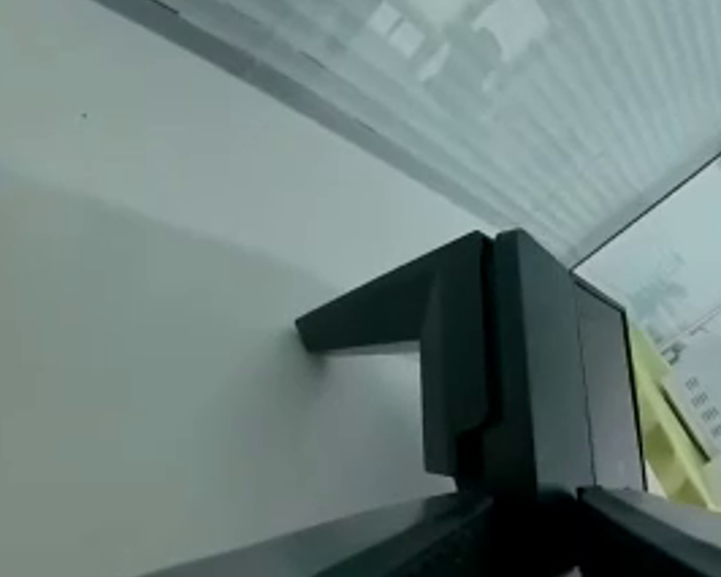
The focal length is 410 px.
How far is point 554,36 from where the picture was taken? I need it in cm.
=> Around 30.7 cm
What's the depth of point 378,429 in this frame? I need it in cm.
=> Around 19.0 cm
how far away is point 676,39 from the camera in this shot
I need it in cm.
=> Around 30.2 cm
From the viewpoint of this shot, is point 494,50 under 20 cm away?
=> No
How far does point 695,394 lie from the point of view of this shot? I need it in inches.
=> Around 25.4 in
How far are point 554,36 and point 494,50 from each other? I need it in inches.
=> Around 2.3 in
